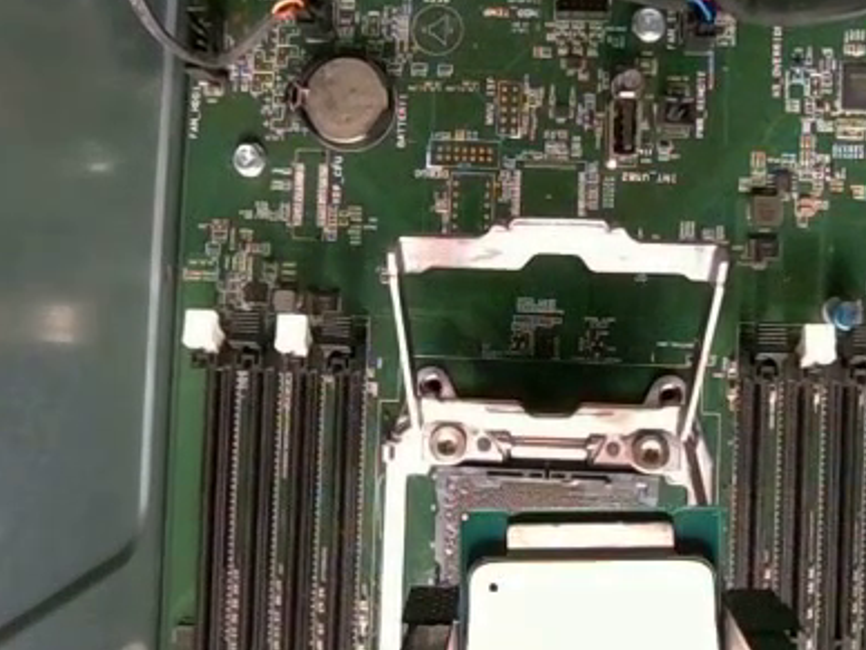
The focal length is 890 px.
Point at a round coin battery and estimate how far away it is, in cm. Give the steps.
Position in the image: (349, 101)
Opposite edges: (326, 59), (369, 145)
Apparent size = √((369 - 326)² + (145 - 59)²) = 96 px
True size ≈ 2.2 cm
Depth = focal length × true size / apparent size = 890 × 2.2 / 96 = 20.4 cm
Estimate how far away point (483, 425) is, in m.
0.200
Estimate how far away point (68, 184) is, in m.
0.167
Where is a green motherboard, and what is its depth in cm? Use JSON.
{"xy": [483, 126], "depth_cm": 21.1}
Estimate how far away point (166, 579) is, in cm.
20.7
